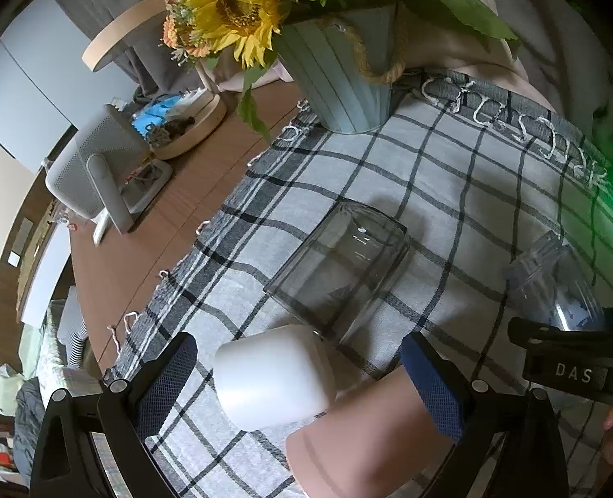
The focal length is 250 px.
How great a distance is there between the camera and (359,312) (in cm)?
17.2

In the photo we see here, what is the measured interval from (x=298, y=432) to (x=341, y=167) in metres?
0.243

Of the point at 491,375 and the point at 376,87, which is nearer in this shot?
the point at 491,375

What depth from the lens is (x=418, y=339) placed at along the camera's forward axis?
3.66 inches

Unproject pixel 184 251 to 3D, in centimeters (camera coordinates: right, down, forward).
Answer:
(-14.6, 0.2, 27.4)

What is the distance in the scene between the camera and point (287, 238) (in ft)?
0.762

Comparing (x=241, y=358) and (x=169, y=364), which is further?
(x=241, y=358)

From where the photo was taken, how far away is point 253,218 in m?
0.257

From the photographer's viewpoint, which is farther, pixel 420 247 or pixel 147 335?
pixel 147 335

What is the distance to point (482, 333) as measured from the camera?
0.148 metres

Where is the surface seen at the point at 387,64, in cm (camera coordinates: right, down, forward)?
(8.1, -18.4, 18.8)

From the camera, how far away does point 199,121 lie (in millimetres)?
370

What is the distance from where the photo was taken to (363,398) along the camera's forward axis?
0.119 metres

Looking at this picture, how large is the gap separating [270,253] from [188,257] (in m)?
0.107

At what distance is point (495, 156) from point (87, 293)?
25.68 inches

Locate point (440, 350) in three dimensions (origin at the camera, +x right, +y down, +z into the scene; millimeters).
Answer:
(99, 73, 154)

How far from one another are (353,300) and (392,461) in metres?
0.110

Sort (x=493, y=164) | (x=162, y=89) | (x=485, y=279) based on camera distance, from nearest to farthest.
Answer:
(x=485, y=279)
(x=493, y=164)
(x=162, y=89)

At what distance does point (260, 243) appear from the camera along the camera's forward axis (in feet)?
0.783

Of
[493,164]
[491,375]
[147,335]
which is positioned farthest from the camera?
[147,335]

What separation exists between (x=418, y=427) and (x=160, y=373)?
0.120 metres

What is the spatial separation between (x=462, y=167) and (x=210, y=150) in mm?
361

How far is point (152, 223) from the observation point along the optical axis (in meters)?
0.328
